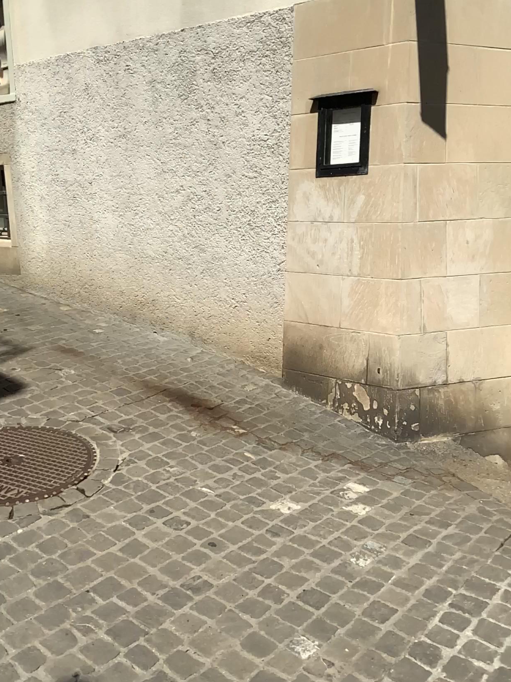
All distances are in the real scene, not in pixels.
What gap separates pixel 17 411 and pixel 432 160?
2574 mm

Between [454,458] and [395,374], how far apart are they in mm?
544

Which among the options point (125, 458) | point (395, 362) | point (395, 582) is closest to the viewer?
point (395, 582)

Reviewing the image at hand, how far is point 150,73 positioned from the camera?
14.9 ft

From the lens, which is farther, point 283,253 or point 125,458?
point 283,253

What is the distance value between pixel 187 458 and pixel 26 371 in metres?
1.49

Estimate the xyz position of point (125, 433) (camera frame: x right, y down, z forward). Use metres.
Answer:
(-0.66, 0.47, 3.36)

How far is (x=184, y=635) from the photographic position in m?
1.99

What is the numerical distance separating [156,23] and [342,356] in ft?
8.45

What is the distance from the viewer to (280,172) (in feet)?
13.1

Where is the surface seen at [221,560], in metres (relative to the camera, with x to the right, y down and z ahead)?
(-0.12, 0.78, 2.37)

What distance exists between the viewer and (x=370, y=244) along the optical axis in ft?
11.9

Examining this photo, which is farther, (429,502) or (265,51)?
(265,51)

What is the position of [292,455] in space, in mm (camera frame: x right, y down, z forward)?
(187, 570, 3308)

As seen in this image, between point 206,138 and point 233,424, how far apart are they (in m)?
1.92

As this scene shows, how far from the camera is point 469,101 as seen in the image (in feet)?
11.6

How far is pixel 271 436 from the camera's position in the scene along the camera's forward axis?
350cm

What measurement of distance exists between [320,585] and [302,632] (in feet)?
0.82

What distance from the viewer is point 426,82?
3390mm

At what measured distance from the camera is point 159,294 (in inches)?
190

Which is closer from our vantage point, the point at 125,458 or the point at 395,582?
the point at 395,582

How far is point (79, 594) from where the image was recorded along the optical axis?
2.16 metres

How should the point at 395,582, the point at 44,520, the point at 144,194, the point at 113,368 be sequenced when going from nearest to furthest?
the point at 395,582 → the point at 44,520 → the point at 113,368 → the point at 144,194
